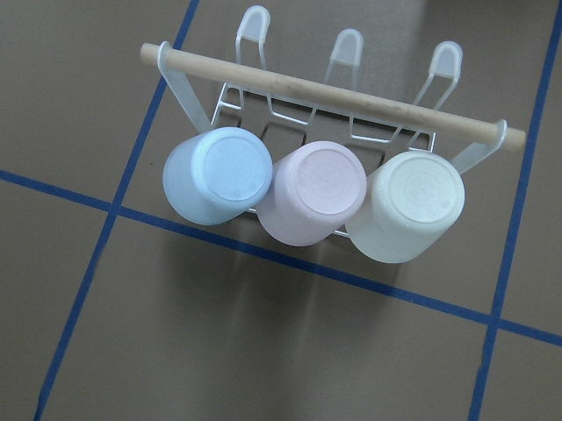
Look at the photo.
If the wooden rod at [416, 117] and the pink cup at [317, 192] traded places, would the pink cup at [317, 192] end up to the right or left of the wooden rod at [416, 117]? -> right
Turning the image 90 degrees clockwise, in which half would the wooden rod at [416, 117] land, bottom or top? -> bottom
